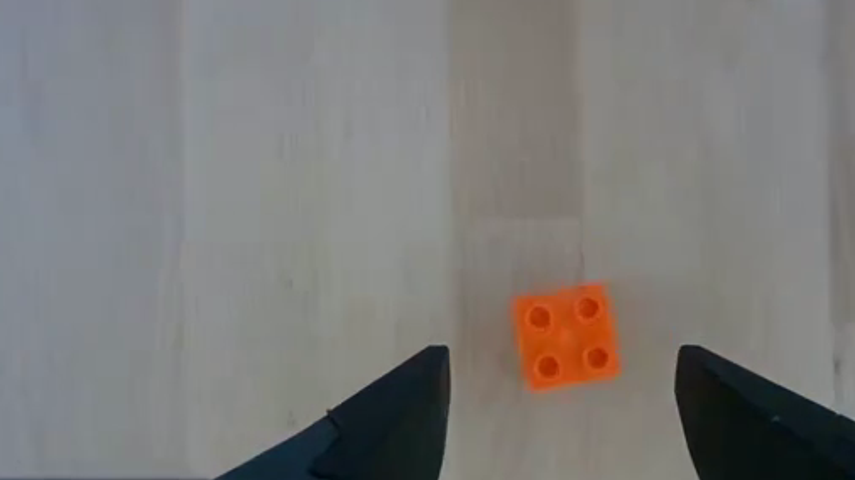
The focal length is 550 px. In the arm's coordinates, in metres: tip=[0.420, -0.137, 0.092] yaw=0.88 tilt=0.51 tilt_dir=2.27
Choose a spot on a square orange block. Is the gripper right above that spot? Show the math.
Square orange block: pixel (566, 337)
Spot straight below the gripper: (520, 373)
Offset right in the picture ~ 0.015 m
Offset up in the picture ~ 0.011 m
Picture right, in the arm's axes = (cos(yaw), sin(yaw)) = (cos(0.88), sin(0.88)) = (0.637, 0.771)
Picture up, in the arm's axes = (-sin(yaw), cos(yaw)) = (-0.771, 0.637)
Move = offset right * picture right + offset up * picture up = 0.015 * (0.637, 0.771) + 0.011 * (-0.771, 0.637) = (0.001, 0.019) m
Goal = tip + move = (0.420, -0.137) + (0.001, 0.019) = (0.421, -0.118) m
Length of the move = sqrt(0.001**2 + 0.019**2) = 0.019 m
Lined up (within 0.02 m)? 0.019 < 0.02, so yes
